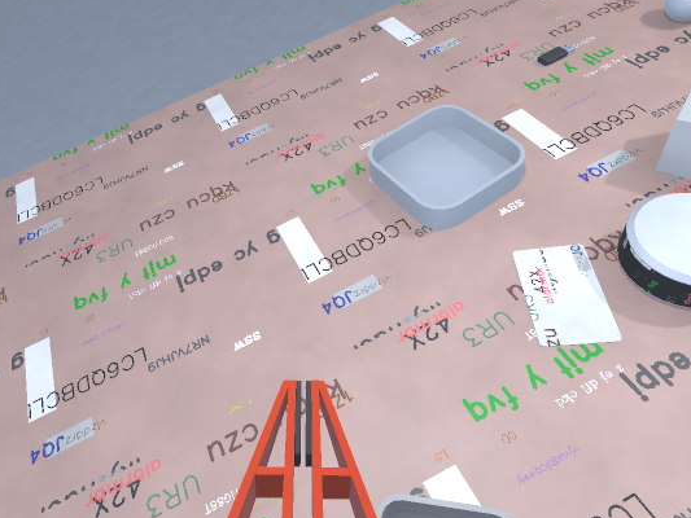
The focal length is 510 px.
(1) Left/right offset of the card with respect to the end effector in cm? Return JSON. Positive means left.
Solution: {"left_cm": -19.5}
(2) Must the end effector translate rightward to align with the tray at (x=446, y=166)? Return JSON.
Solution: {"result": true}
(3) Would a move to the left bring the gripper in line with the can? Return JSON.
Solution: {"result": false}
(4) Estimate the sideways and vertical offset of the point at (x=609, y=479) from the gripper's line of sight. In cm, please. Return JSON. Count left and up as positive.
Solution: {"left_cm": -18.4, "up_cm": -17.3}
